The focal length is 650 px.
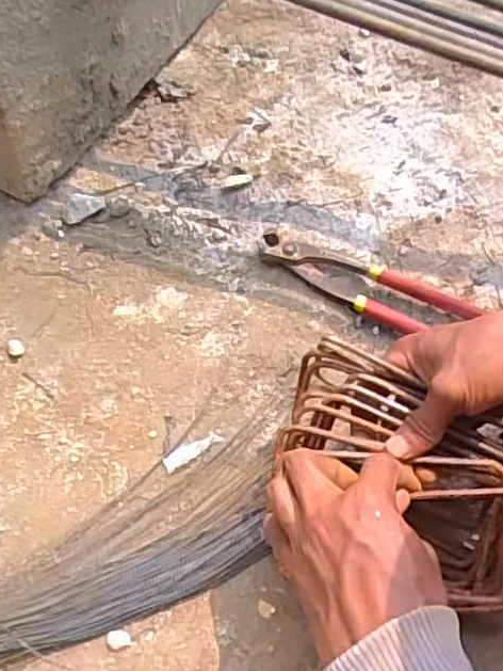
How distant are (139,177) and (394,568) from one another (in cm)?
44.0

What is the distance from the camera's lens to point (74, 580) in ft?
1.50

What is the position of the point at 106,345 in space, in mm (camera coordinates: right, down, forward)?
(-120, 7, 545)

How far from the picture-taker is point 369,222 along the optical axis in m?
0.59

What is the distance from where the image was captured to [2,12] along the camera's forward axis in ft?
1.46

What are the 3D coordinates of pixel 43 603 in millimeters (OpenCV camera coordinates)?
(-137, 175, 447)

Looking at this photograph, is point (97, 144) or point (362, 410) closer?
point (362, 410)

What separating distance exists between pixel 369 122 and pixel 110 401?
371mm

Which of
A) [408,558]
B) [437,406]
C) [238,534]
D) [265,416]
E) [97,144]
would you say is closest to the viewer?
[408,558]

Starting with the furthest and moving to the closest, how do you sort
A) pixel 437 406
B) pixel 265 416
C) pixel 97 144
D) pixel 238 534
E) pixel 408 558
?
pixel 97 144, pixel 265 416, pixel 238 534, pixel 437 406, pixel 408 558

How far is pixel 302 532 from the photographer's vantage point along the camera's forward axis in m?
0.36

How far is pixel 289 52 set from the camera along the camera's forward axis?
27.40 inches

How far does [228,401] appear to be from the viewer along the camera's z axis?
1.712 feet

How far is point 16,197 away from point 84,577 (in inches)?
13.21

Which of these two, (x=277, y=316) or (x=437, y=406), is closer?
(x=437, y=406)

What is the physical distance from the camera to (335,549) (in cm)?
33.3

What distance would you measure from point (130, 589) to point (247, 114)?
0.46m

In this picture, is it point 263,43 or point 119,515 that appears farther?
point 263,43

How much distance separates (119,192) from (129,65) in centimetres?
12.9

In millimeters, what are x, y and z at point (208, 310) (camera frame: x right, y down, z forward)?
(-36, -22, 556)

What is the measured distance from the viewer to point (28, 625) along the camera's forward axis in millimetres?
436

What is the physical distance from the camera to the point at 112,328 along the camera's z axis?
0.55 metres

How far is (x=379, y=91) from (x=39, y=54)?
13.61 inches
